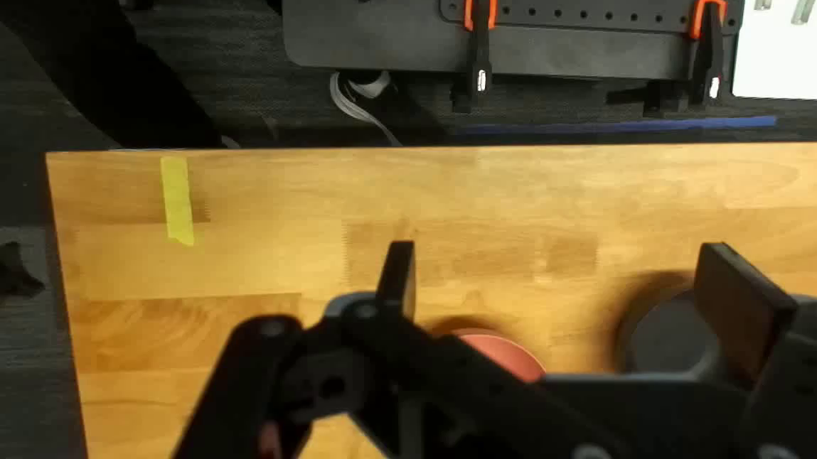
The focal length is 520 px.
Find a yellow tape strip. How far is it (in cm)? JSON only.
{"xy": [175, 172], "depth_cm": 51.4}
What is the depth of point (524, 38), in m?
0.54
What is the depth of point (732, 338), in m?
0.14
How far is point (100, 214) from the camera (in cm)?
51.4
